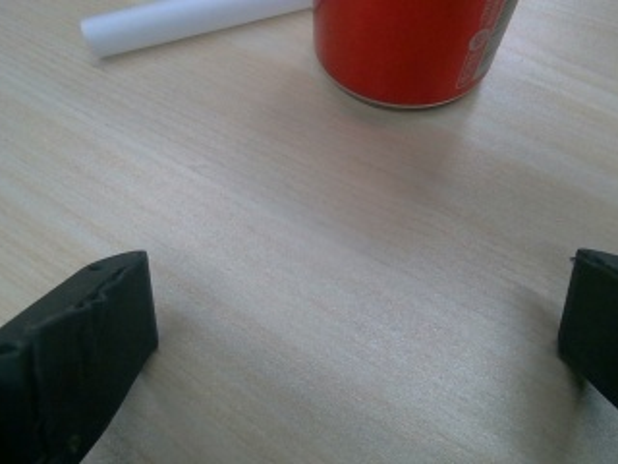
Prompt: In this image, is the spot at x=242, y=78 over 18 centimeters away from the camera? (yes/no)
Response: no

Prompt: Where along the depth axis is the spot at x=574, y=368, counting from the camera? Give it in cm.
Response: 9

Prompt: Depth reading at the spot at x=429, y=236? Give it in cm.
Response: 11

